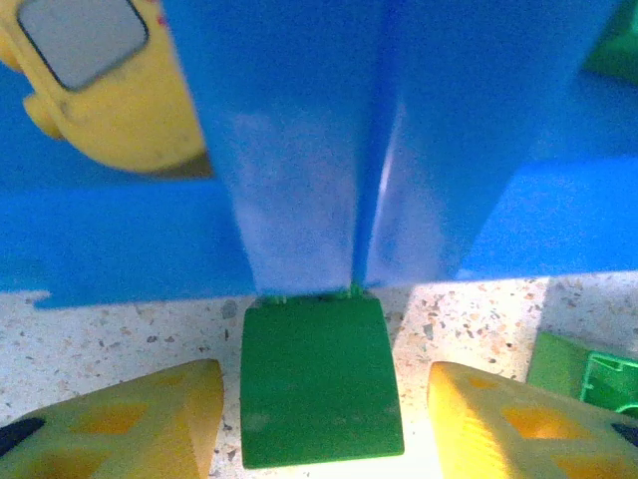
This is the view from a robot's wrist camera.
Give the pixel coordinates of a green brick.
(321, 384)
